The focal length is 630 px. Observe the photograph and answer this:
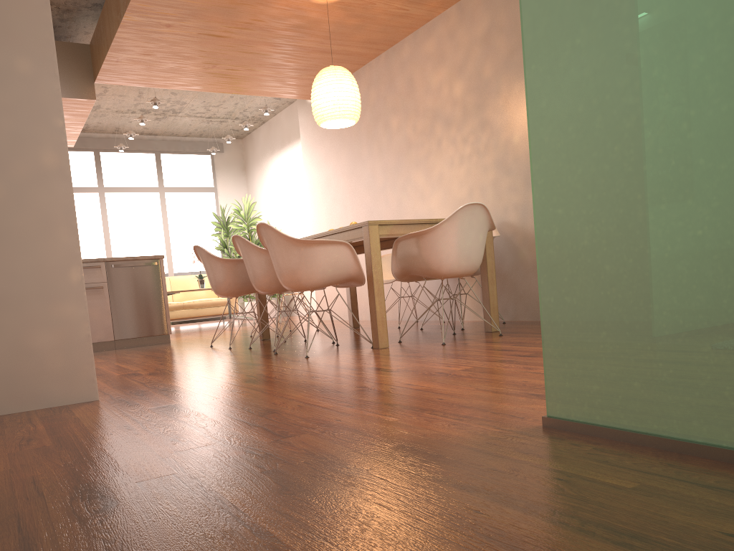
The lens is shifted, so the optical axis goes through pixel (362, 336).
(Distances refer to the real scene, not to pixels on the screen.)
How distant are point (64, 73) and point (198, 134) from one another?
5005 mm

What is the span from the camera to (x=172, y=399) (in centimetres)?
270

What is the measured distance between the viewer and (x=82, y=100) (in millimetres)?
6707

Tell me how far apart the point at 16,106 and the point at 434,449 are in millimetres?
2357

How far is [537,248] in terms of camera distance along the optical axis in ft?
5.31

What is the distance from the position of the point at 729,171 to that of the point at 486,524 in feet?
2.62

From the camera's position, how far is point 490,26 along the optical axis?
5219 millimetres

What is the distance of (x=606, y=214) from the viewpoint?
56.3 inches

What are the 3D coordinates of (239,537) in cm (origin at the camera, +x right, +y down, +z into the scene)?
(-21, 34, 108)

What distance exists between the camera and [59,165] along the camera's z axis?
2.77 m

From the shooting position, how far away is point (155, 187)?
37.1ft

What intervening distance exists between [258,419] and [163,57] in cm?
530

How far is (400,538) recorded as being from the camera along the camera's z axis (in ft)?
3.34

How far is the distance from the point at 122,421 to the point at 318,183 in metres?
6.29

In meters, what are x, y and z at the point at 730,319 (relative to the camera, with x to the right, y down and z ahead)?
(0.71, -0.03, 1.22)

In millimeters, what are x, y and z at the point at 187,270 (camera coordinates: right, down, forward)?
(-3219, -1230, 11642)

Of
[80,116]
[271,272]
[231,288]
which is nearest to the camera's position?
[271,272]

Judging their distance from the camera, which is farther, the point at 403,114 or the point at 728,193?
the point at 403,114

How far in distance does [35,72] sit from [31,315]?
1.04 metres

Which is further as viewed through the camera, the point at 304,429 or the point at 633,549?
the point at 304,429

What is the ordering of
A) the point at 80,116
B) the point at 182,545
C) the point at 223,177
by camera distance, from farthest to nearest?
the point at 223,177 → the point at 80,116 → the point at 182,545

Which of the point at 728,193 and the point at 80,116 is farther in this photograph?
the point at 80,116

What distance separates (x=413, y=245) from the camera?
4058 mm
